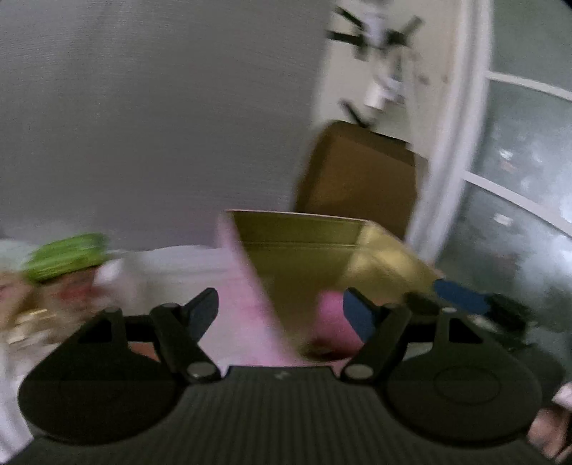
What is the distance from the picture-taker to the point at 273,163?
1.427 ft

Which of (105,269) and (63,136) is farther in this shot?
(63,136)

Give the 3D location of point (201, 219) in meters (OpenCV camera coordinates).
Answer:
(-0.126, -0.023, 0.424)

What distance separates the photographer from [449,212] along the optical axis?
56.4 cm

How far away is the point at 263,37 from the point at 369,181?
34.0cm

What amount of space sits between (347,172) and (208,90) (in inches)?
11.20

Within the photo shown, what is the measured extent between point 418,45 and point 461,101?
177mm

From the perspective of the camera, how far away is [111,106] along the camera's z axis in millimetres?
292

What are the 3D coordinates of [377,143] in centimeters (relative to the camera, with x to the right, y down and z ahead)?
(19.2, -17.7, 48.2)

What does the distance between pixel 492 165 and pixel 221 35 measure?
61.0cm

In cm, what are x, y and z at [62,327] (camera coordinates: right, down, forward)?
(-21.8, 9.4, 19.2)

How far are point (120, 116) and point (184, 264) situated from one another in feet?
0.772

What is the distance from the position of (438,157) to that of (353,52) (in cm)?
35.2

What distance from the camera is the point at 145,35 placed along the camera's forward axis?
262 millimetres

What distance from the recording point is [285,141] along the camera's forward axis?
16.76 inches

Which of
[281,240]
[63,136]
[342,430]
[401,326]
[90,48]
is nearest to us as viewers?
[342,430]

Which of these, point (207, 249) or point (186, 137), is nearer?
point (186, 137)

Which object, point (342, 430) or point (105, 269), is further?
point (105, 269)

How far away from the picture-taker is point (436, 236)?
0.598m

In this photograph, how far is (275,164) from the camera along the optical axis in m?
0.437

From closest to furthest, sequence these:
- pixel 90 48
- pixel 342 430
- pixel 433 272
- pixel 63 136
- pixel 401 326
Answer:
pixel 342 430 < pixel 401 326 < pixel 90 48 < pixel 63 136 < pixel 433 272

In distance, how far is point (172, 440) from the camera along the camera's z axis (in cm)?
3.6

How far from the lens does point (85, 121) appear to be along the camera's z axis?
0.284 metres
